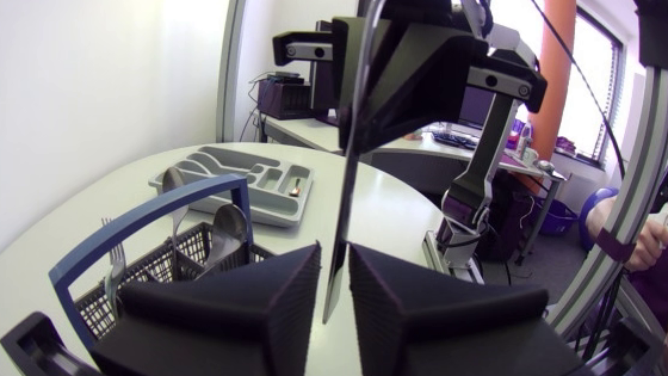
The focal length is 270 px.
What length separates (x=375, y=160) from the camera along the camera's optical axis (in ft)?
7.769

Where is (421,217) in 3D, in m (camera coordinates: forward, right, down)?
(0.670, 0.226, 0.078)

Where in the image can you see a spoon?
[228, 227]

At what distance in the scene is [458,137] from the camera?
1701 mm

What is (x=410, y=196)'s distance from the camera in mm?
775

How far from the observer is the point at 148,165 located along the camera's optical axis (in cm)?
69.8

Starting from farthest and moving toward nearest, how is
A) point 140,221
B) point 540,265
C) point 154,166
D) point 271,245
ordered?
point 540,265 → point 154,166 → point 271,245 → point 140,221

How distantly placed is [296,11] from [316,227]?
2.023m

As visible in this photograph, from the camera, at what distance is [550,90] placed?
1.595 m

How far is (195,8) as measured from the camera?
82.6cm

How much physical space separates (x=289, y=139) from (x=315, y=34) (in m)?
1.251

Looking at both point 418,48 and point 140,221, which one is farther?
point 140,221

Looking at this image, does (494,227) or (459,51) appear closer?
(459,51)

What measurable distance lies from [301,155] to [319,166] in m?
0.105

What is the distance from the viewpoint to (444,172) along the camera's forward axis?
2446 millimetres

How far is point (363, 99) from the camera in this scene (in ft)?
0.268

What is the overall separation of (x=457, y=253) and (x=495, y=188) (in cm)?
152.8

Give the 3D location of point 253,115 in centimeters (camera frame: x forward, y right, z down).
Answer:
(154.1, -48.7, -43.7)
